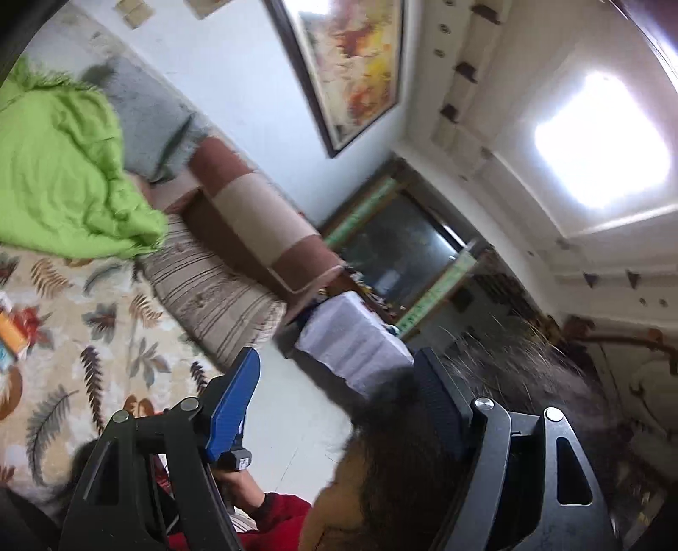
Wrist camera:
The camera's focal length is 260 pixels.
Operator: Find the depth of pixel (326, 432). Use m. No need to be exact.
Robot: 1.67 meters
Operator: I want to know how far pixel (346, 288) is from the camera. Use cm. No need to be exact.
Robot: 321 centimeters
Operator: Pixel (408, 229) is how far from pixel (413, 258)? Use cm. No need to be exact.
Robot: 41 centimeters
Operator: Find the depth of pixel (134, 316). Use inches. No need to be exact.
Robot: 24 inches
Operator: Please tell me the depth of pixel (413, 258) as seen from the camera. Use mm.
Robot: 3525 millimeters
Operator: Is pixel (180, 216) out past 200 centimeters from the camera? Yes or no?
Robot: no
